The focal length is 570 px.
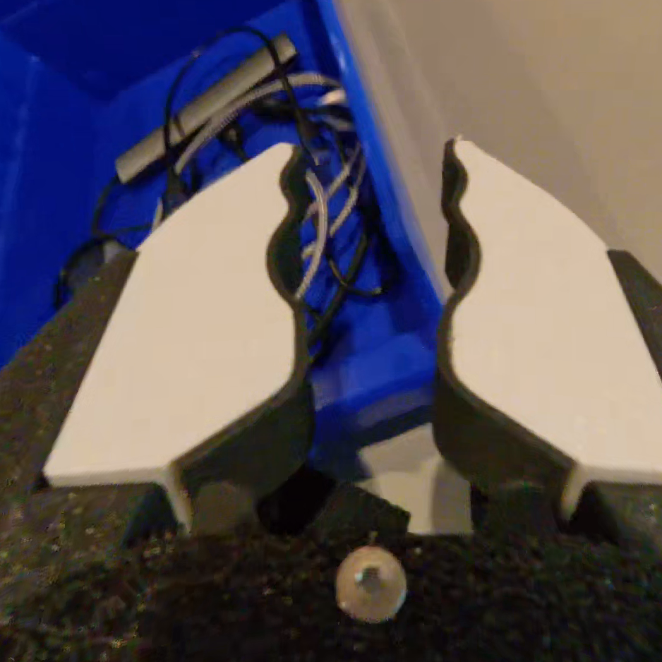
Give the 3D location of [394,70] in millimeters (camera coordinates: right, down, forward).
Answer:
(34, -139, 276)

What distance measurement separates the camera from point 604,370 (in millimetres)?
75

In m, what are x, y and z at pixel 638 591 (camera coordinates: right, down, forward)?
(0.027, 0.022, 0.055)

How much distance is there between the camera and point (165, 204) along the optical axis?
27.9 cm

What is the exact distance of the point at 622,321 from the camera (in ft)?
0.266

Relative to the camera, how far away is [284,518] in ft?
0.686

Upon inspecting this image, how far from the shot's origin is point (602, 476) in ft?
0.217

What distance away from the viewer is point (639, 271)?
0.089 m

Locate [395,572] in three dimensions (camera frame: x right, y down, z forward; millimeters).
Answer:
(6, 20, 58)

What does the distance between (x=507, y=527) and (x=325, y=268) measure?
7.67 inches

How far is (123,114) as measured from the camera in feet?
1.208

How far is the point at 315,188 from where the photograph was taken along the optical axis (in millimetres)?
239

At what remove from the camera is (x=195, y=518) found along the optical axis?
0.226 ft
